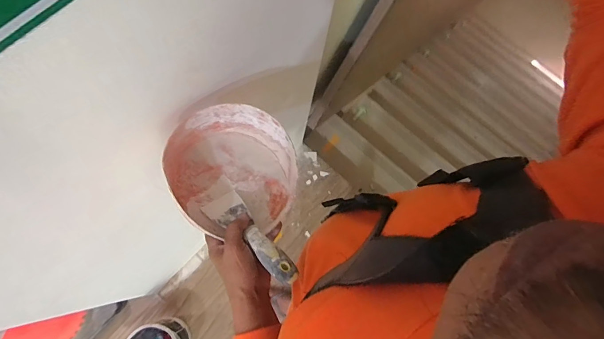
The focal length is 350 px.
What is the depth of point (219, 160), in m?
0.521
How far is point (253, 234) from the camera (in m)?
0.487
